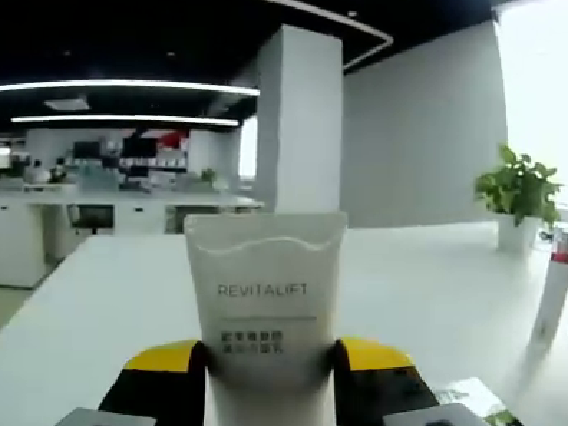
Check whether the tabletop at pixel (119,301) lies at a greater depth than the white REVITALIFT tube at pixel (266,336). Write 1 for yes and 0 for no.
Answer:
1
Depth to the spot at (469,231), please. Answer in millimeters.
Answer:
The camera is 1268 millimeters from the spot at (469,231).
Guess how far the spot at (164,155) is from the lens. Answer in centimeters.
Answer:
Its depth is about 463.0 centimeters.
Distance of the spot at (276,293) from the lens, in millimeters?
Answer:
It's roughly 92 millimeters from the lens.
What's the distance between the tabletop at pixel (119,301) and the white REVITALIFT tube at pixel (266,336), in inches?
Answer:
Straight line: 16.2 inches.
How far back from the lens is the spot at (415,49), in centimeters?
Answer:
It's about 269.5 centimeters away.
